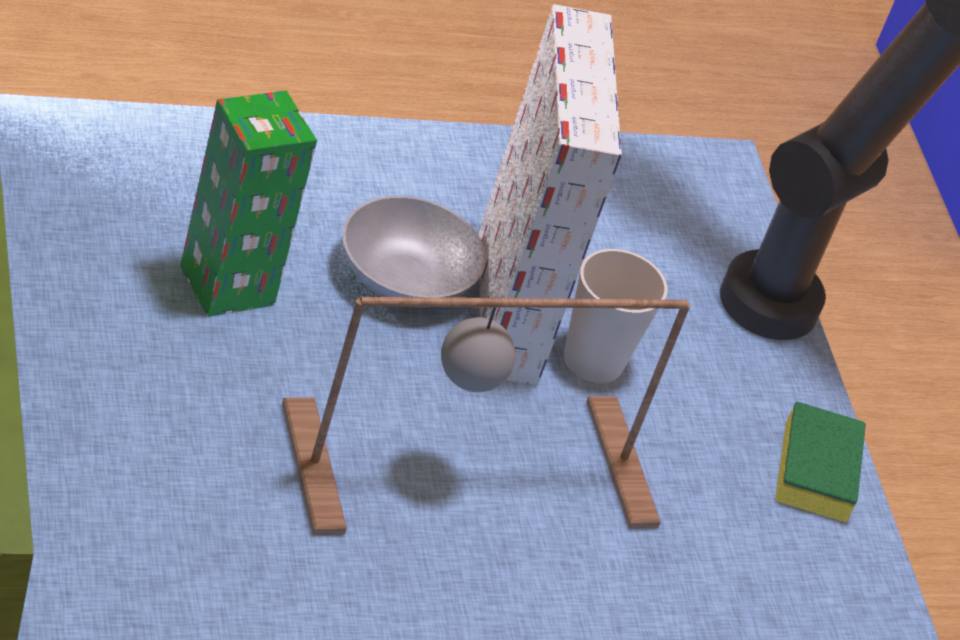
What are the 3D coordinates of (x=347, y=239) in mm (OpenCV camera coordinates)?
(-130, -79, 2645)

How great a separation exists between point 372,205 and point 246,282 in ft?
0.61

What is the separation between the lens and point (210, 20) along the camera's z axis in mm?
4159

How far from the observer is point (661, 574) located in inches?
97.24

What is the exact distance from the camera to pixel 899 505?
3.76 metres

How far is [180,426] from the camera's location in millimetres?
2459

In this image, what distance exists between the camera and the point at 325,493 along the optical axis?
7.960 ft

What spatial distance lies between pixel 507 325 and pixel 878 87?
414mm

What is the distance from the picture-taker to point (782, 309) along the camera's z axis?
107.09 inches

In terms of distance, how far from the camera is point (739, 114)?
4.31 m

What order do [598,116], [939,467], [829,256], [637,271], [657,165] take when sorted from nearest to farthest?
[598,116] < [637,271] < [657,165] < [939,467] < [829,256]

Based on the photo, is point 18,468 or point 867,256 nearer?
point 18,468

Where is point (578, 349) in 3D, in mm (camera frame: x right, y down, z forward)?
(96, 29, 2608)

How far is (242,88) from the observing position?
4061 mm

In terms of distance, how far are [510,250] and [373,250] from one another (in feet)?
0.62

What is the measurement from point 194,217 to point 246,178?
12.5 cm
